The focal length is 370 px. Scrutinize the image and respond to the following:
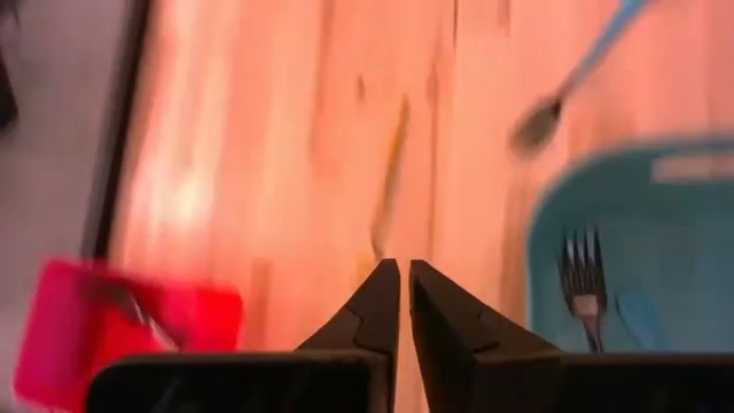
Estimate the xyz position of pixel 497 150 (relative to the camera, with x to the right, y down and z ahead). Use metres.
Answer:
(0.101, -0.047, 0.294)

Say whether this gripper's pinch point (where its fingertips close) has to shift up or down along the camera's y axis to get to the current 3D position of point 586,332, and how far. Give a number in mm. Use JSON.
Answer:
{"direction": "down", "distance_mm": 65}

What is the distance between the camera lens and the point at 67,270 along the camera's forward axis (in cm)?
33.3

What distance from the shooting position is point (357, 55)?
34.8 cm

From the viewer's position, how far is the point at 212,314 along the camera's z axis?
1.120ft

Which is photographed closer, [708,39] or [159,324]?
[708,39]

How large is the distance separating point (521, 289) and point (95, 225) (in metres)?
0.429

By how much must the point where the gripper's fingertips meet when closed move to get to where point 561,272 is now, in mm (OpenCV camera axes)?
(126, 26, 154)

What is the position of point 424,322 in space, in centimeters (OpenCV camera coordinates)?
(1.2, 2.5, 8.3)

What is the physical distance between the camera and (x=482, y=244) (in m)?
0.286

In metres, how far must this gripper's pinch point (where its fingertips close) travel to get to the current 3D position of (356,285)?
0.207

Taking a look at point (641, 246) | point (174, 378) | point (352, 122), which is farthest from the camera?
point (352, 122)

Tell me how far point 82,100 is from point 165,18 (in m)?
0.148

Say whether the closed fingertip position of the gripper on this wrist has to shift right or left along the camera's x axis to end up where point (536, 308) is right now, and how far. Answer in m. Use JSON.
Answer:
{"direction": "right", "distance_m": 0.109}

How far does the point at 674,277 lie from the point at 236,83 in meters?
0.410

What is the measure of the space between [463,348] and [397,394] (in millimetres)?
256

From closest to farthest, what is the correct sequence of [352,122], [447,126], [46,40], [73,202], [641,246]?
1. [641,246]
2. [447,126]
3. [352,122]
4. [73,202]
5. [46,40]

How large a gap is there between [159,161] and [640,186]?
0.442 meters

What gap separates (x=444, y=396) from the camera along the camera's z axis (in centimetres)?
7.2

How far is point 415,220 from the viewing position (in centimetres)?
30.5

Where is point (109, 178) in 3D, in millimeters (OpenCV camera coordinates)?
(-288, -35, 406)

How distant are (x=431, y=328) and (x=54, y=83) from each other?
612 mm

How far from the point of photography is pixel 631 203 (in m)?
0.258

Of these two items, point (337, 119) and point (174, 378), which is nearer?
point (174, 378)

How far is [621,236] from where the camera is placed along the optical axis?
25.6 centimetres

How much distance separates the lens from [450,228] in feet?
0.969

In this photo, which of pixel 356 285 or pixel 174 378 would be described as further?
pixel 356 285
